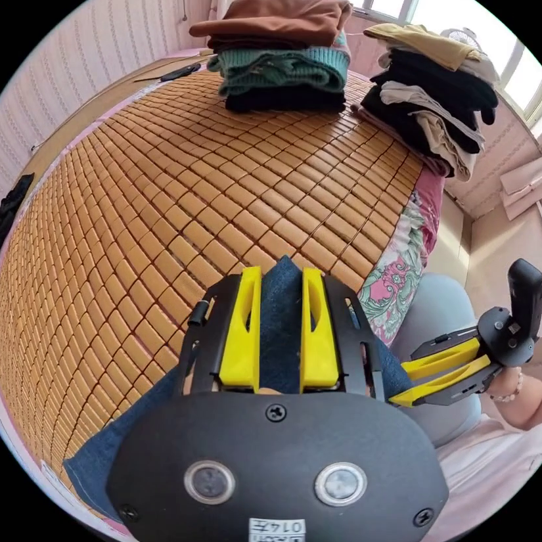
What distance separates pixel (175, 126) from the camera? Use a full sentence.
In this image, the depth of pixel (175, 126) is roughly 12.8 inches.
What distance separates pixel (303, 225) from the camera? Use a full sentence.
In this image, the depth of pixel (303, 225) is roughly 9.5 inches.
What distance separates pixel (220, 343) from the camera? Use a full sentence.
In this image, the depth of pixel (220, 343) is roughly 2.9 inches.
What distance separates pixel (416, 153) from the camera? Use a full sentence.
In this image, the depth of pixel (416, 153) is roughly 11.9 inches.
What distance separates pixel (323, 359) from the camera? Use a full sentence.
In this image, the depth of pixel (323, 359) is roughly 2.6 inches.
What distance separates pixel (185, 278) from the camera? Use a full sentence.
In this image, the depth of pixel (185, 278) is roughly 8.3 inches.
